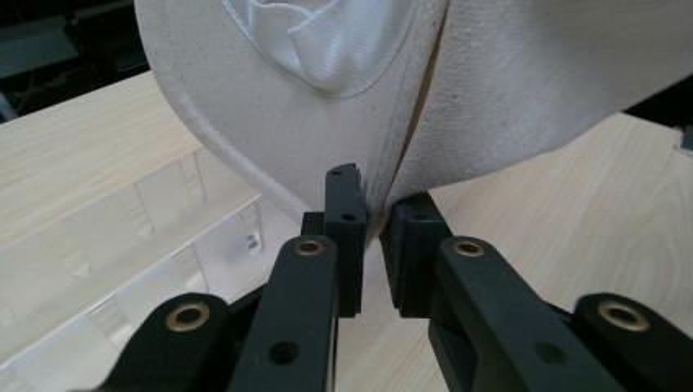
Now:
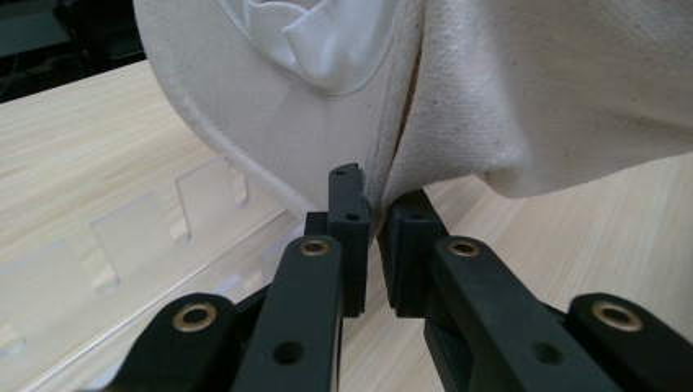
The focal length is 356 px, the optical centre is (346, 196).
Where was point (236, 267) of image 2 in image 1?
[198, 256]
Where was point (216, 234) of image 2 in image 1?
[179, 229]
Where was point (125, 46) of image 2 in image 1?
[129, 59]
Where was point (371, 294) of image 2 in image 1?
hidden
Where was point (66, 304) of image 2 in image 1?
[47, 287]
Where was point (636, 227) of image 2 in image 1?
[567, 215]
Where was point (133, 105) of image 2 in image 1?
[121, 117]
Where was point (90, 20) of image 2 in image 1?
[96, 36]
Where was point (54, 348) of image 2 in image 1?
[41, 324]
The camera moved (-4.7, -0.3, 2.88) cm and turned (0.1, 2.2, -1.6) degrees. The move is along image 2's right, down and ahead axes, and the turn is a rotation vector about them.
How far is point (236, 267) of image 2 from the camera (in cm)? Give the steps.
In image 1: (198, 256)
Lens distortion: small
Without the rotation = (198, 256) rotated by (-0.1, -2.2, 1.6) degrees = (180, 253)
Disparity in x = 180 - 236 = -56 px
Pixels from centre = 180 - 346 = -166 px
Depth = (focal length * move right - pixels from centre * move ahead) / disparity = (356 * (-4.7) - (-166) * 2.88) / (-56) = (-1673.2 - (-478.08)) / (-56) = -1195.12 / (-56) = 21.3 cm
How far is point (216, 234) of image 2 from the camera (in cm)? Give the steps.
In image 1: (179, 229)
Lens distortion: small
Without the rotation = (179, 229) rotated by (-0.1, -2.2, 1.6) degrees = (161, 225)
Disparity in x = 161 - 216 = -55 px
Pixels from centre = 161 - 346 = -185 px
Depth = (focal length * move right - pixels from centre * move ahead) / disparity = (356 * (-4.7) - (-185) * 2.88) / (-55) = (-1673.2 - (-532.8)) / (-55) = -1140.4 / (-55) = 20.7 cm
